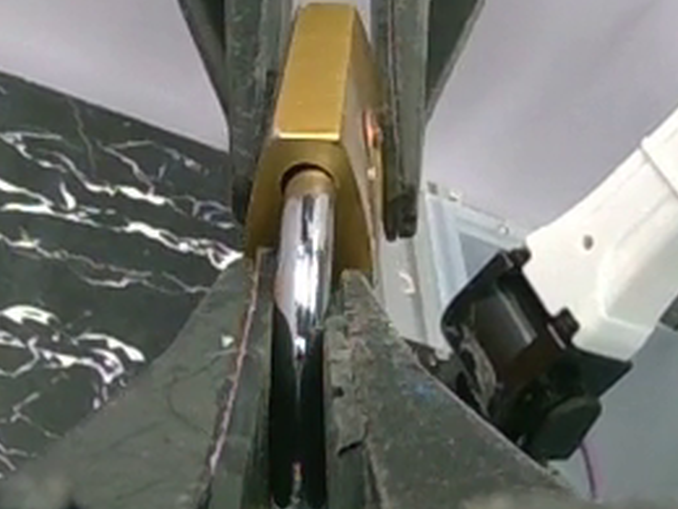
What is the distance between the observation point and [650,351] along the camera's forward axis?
86.7 centimetres

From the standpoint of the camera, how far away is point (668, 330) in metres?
0.900

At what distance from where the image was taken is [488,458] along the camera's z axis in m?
0.088

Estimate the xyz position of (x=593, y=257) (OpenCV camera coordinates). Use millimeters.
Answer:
(122, 0, 549)

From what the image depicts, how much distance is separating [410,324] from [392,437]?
663 millimetres

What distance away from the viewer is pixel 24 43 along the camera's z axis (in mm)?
761

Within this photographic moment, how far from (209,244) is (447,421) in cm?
63.3

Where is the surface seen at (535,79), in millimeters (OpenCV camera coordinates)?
(146, -130, 832)

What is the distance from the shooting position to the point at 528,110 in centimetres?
84.8

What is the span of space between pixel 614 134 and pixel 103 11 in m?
0.394

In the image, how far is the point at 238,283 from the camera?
0.137 metres

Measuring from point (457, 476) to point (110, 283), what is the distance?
23.16 inches

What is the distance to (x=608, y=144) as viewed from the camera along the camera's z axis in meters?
0.872

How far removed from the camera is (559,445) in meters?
0.587

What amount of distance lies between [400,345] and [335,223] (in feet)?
0.107

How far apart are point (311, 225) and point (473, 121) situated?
729mm

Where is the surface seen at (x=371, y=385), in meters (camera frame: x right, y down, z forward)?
(0.003, 0.012, 0.105)

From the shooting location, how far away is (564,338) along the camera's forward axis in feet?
1.809
